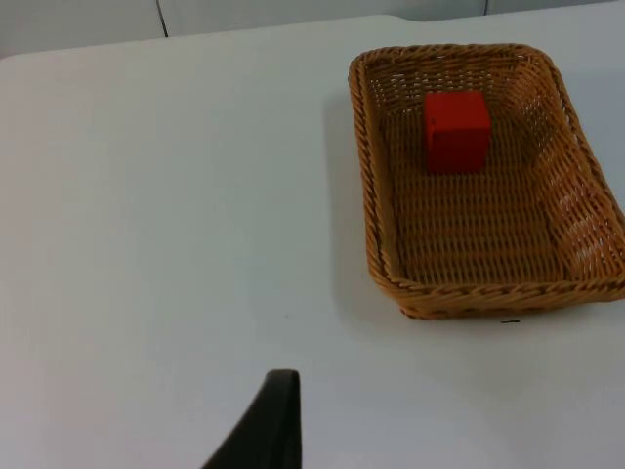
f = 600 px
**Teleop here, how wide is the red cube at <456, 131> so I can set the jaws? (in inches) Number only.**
2.1

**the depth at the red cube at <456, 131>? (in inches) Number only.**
19.9

